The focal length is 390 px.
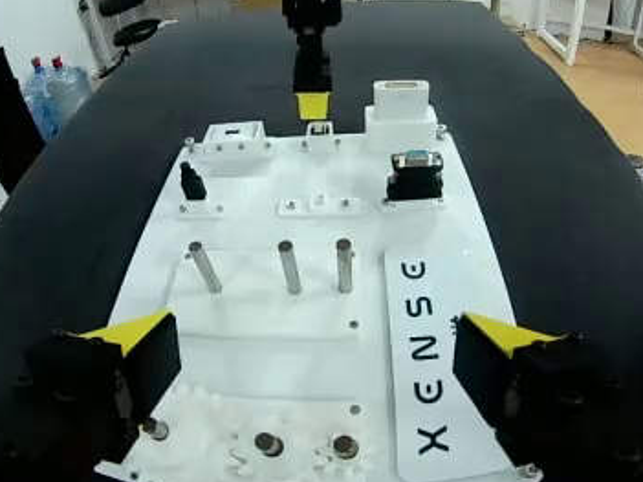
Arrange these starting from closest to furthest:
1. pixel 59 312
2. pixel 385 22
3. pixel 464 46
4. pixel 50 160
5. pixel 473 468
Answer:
1. pixel 473 468
2. pixel 59 312
3. pixel 50 160
4. pixel 464 46
5. pixel 385 22

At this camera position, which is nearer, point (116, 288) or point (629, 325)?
point (629, 325)

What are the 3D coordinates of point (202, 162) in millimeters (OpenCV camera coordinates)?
(-108, -69, 332)

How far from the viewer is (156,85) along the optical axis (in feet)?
1.565

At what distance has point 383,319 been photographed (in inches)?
8.54

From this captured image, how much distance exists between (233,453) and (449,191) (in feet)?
0.758

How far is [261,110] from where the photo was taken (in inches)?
15.56

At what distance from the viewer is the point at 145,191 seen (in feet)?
1.053

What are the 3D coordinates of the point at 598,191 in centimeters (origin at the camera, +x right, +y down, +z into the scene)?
(23.8, -3.2, 26.9)

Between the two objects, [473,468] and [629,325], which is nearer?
[473,468]

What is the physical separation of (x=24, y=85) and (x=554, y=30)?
362.1 centimetres

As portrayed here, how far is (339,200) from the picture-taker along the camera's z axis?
0.284m

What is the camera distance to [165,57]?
0.554 meters

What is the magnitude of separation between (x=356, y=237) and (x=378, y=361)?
9.1cm

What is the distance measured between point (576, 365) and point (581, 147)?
0.336m

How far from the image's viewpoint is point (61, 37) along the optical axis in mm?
1832

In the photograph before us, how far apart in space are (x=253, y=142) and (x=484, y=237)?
7.86 inches

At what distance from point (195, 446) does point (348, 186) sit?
0.694 feet

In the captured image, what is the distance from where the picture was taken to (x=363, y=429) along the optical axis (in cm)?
17.2

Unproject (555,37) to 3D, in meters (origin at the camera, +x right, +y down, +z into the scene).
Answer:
(1.859, -1.493, 2.288)

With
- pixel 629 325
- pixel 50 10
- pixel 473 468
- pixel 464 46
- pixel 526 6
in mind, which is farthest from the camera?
pixel 526 6

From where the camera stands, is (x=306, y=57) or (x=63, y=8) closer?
(x=306, y=57)

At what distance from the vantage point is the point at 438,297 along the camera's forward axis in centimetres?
22.2
